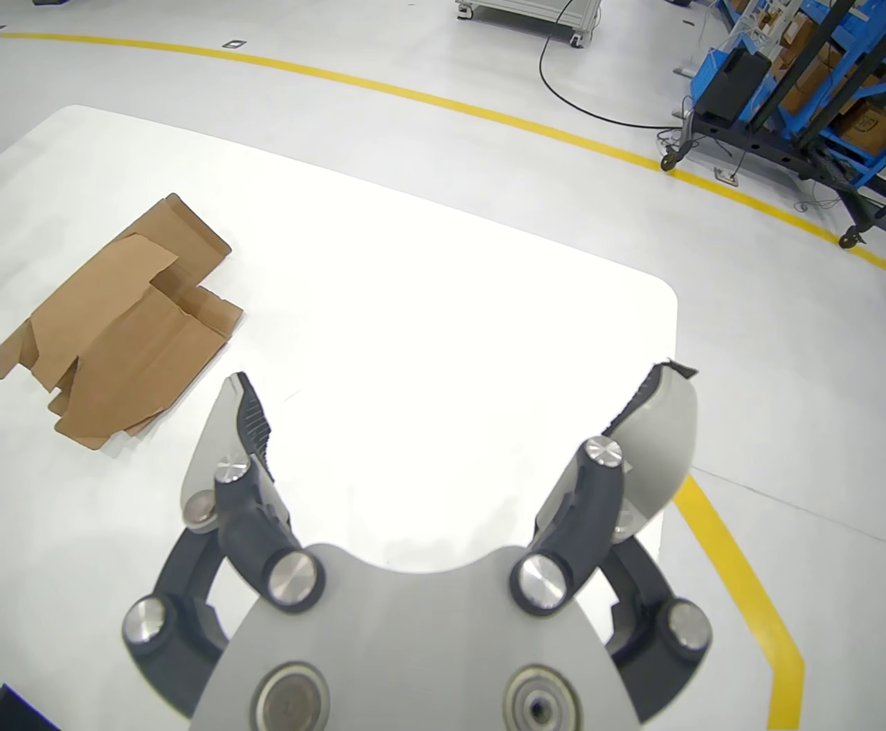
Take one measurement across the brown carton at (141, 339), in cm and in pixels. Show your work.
Actual size ≈ 14.1 cm
Edges: (74, 272), (186, 385)
Size in pixels = √((186 - 74)² + (385 - 272)²) = 159 px
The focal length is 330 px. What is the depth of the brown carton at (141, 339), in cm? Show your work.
Distance = focal length · actual size / size in pixels = 330 · 14.1 / 159 = 29.3 cm
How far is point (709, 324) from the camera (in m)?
1.15
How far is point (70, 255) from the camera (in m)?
0.36
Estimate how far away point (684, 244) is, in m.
1.33
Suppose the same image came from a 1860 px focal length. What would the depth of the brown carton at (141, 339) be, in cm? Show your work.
Distance = focal length · actual size / size in pixels = 1860 · 14.1 / 159 = 164.9 cm
